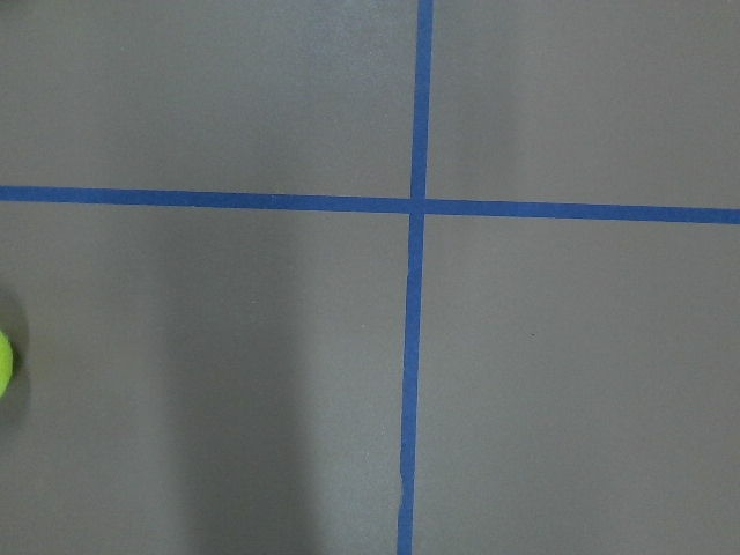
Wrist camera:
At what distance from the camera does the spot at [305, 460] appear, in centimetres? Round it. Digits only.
36
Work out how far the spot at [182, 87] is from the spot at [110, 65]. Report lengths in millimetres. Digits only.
49
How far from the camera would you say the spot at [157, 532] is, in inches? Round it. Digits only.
14
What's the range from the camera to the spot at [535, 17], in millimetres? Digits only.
353
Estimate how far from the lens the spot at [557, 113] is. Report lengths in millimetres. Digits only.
356
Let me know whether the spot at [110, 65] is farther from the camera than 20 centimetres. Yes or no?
yes
